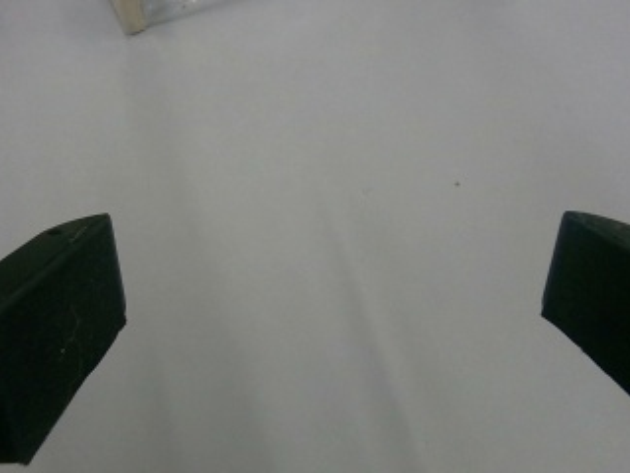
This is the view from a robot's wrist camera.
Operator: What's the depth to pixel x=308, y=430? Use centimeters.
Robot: approx. 18.5 centimeters
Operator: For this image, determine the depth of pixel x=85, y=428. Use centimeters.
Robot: approx. 18.3 centimeters
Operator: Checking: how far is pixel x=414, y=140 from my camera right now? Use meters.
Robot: approx. 0.223 meters
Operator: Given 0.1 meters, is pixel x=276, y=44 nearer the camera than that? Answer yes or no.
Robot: no
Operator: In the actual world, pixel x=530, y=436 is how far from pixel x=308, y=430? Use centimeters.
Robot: approx. 9.6 centimeters
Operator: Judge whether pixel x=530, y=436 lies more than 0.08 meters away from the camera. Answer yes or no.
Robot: yes
